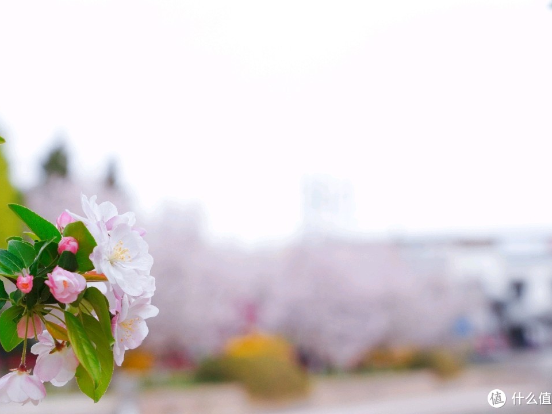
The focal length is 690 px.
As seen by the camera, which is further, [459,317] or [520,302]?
[520,302]

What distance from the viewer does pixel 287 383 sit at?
485 inches

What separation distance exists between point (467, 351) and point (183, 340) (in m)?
11.0

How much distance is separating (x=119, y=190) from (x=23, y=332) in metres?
16.3

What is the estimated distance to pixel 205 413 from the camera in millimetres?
10397

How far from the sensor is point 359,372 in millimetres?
15855

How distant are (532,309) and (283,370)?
91.1ft

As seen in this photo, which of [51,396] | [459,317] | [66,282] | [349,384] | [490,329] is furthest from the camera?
[490,329]

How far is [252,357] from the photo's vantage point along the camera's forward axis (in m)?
12.0

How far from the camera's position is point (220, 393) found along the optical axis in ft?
36.0

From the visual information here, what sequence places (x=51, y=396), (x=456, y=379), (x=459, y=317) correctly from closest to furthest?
1. (x=51, y=396)
2. (x=456, y=379)
3. (x=459, y=317)

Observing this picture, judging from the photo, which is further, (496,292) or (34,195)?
(496,292)

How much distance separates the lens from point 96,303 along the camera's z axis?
78cm

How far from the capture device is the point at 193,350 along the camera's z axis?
1404cm

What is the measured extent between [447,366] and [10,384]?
17.6 m

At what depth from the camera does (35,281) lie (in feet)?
2.56

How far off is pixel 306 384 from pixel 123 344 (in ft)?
40.9

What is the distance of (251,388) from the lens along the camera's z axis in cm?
1198

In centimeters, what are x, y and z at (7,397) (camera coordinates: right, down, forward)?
(-31, 22, 80)

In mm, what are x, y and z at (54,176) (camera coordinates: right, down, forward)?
(-5389, -750, 16741)

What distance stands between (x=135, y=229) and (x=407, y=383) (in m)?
15.2

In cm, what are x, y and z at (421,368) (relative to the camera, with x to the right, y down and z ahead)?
(364, 403, 1718)

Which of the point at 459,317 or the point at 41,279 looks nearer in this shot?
the point at 41,279
